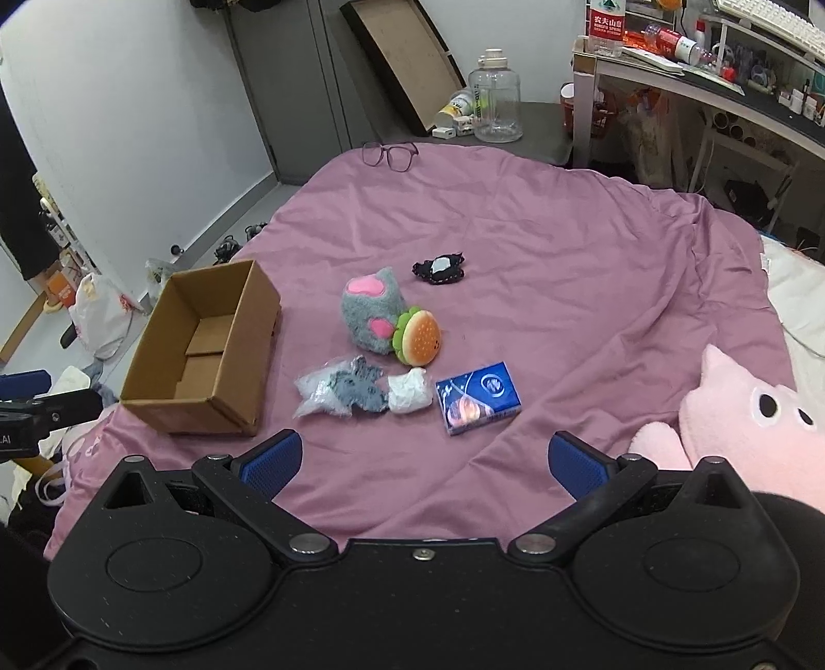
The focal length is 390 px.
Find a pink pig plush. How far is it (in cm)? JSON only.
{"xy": [737, 417], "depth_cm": 25.9}
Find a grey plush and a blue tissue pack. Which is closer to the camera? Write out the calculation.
Grey plush: at (359, 310), depth: about 39.6 cm
Blue tissue pack: at (474, 399), depth: about 35.4 cm
Comparison: 35.4 < 39.6
Closer to the camera: blue tissue pack
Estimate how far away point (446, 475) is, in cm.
33.4
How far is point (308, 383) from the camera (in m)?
0.405
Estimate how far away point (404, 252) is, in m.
0.542
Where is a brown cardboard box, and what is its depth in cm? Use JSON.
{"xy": [199, 368], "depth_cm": 46.3}
